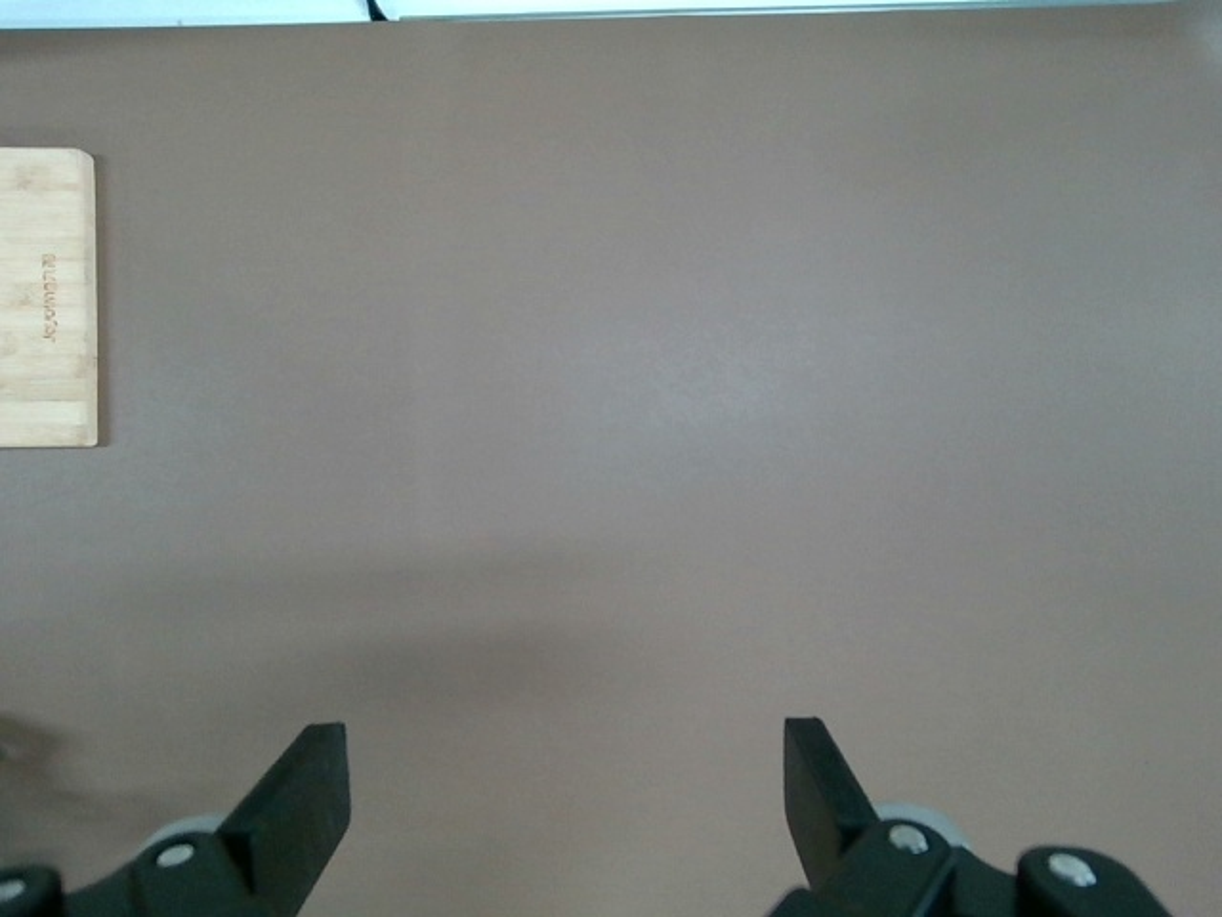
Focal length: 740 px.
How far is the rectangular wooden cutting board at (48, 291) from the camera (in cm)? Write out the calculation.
Actual span ~ 23.7 cm
Endpoints: (48, 149), (48, 446)
Apparent span = 446 - 149 = 297 px
Distance from the camera = focal length * actual span / apparent span = 740 * 23.7 / 297 = 59.1 cm
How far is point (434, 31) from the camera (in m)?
0.612
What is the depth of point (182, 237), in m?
0.607
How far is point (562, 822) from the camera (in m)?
0.620
